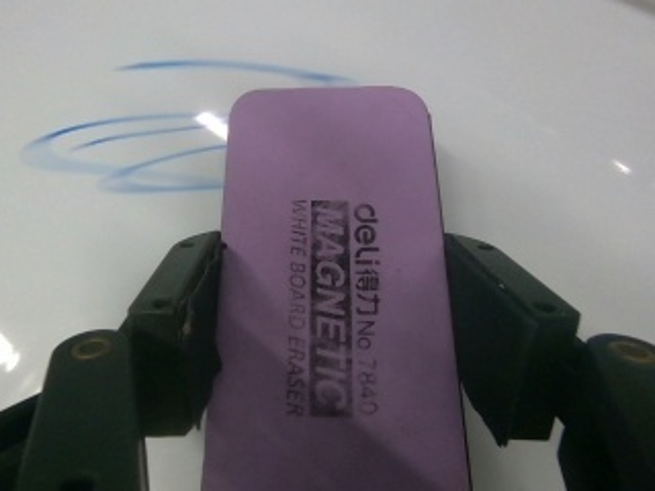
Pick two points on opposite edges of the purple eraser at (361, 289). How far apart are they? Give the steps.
Physical span ≈ 4.3 cm
Edges: (222, 289), (447, 289)
Span in pixels = 447 - 222 = 225 px
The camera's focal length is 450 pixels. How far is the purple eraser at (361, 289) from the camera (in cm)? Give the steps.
Depth = focal length × physical span / span in pixels = 450 × 4.3 / 225 = 8.6 cm
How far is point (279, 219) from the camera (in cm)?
9.0
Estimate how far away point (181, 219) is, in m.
0.14
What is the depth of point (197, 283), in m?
0.08
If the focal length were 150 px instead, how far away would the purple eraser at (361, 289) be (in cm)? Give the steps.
Depth = focal length × physical span / span in pixels = 150 × 4.3 / 225 = 2.9 cm
